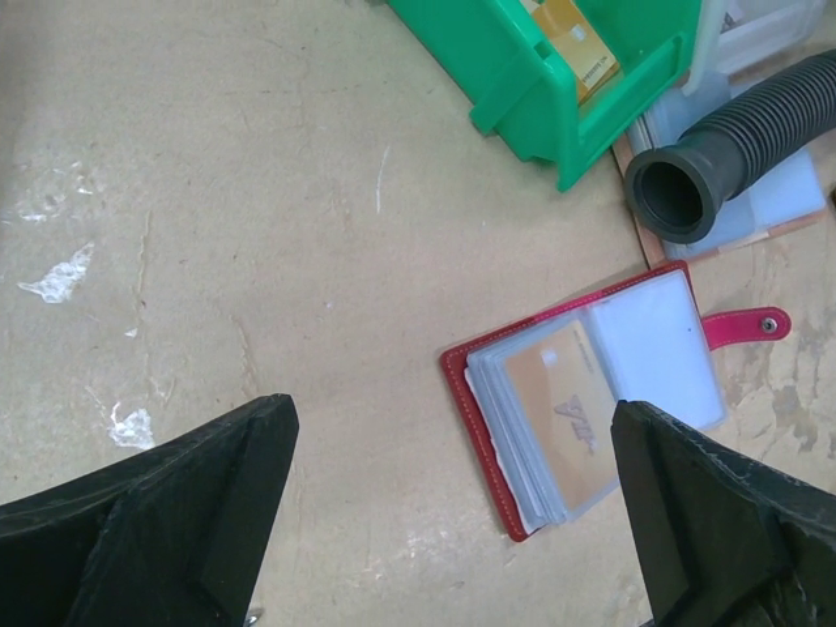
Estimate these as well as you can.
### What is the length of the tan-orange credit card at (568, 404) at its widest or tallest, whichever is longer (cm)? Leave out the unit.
8.6

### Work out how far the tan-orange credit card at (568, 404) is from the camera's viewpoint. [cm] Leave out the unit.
29.4

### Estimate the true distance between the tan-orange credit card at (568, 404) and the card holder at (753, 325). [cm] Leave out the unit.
13.2

